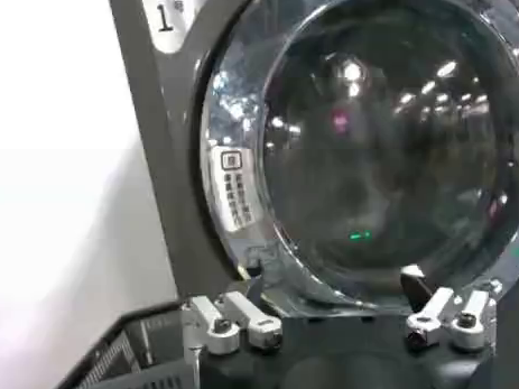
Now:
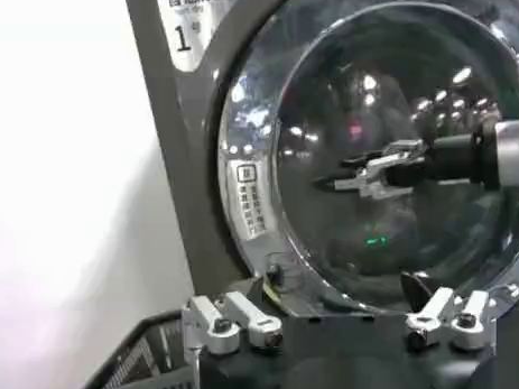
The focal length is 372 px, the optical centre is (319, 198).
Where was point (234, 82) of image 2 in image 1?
[219, 66]
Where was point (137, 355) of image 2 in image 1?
[116, 351]
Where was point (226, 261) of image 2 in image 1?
[209, 254]
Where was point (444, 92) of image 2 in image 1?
[432, 84]
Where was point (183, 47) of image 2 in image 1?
[164, 27]
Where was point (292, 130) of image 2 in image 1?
[274, 122]
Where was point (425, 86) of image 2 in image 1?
[410, 78]
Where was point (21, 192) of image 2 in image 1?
out of view
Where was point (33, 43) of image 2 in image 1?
[7, 26]
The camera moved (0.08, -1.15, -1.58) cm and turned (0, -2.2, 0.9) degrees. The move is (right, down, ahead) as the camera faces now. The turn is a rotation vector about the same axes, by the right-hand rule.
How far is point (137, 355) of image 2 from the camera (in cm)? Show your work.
In image 1: (116, 351)
Lens distortion: small
Without the rotation = (116, 351) rotated by (0, 2.2, -0.9) degrees = (137, 351)
Parallax in y = 351 - 355 = -4 px, too small to triangulate
Estimated depth ≈ 101.5 cm
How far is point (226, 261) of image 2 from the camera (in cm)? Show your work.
In image 1: (209, 254)
Lens distortion: small
Without the rotation = (209, 254) rotated by (0, 2.2, -0.9) degrees = (225, 255)
Parallax in y = 255 - 261 = -6 px, too small to triangulate
Estimated depth ≈ 50.1 cm
